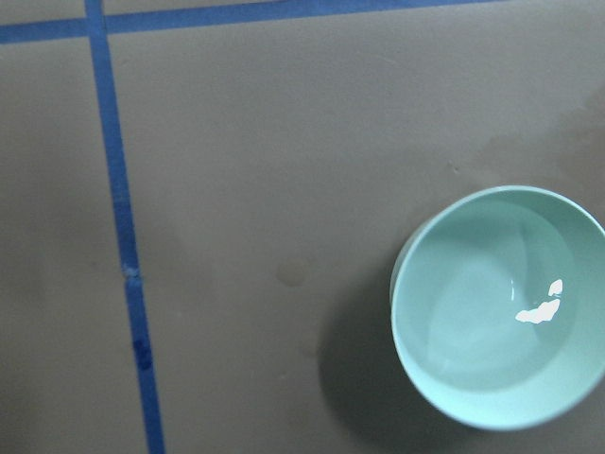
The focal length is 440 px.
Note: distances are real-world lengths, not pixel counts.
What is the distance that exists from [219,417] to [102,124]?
176mm

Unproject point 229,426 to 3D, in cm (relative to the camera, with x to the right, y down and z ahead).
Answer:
(-4.3, 11.4, 25.4)

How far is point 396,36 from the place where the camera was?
24.2 centimetres

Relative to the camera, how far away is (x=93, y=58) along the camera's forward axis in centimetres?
23.2

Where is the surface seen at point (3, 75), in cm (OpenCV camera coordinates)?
(-15.7, -8.1, 22.9)

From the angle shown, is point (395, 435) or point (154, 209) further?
point (395, 435)

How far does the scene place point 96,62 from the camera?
0.23m

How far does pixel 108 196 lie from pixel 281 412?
0.16 m

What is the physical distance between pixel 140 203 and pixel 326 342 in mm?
130

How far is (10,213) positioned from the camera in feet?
0.77

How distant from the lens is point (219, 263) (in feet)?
0.81

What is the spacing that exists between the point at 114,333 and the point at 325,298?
0.391ft

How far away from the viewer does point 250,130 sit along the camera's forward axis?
0.790 ft

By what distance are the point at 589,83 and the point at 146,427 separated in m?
0.32

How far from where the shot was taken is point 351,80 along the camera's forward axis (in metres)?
0.24

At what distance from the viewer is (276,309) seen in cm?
25.0

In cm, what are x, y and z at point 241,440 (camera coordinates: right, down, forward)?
(-3.6, 12.2, 25.5)

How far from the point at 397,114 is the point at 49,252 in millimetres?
205

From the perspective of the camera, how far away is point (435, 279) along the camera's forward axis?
0.817 feet
